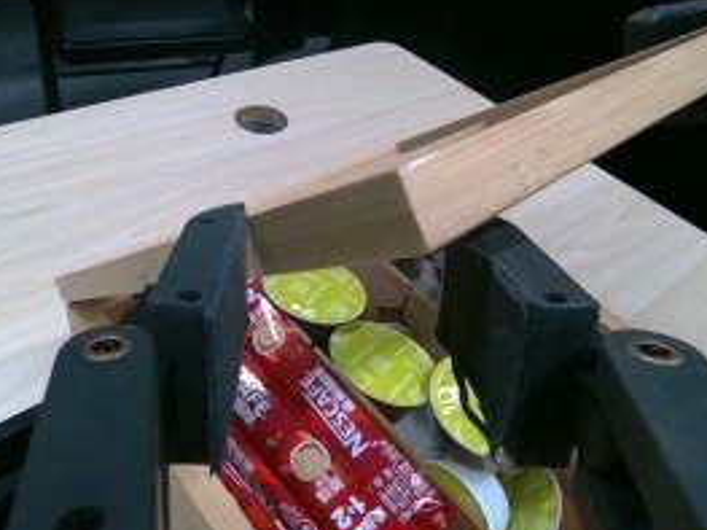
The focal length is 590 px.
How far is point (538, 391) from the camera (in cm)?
7.5
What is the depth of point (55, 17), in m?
1.116
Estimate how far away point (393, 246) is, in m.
0.083
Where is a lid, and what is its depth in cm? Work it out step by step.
Position in the image: (383, 361)
Opposite edges: (348, 325), (424, 402)
Span in pixels = √((424 − 348)² + (402 − 325)²) = 108 px
True span ≈ 5.0 cm
Distance from the camera = focal length × true span / span in pixels = 590 × 5.0 / 108 = 27.3 cm
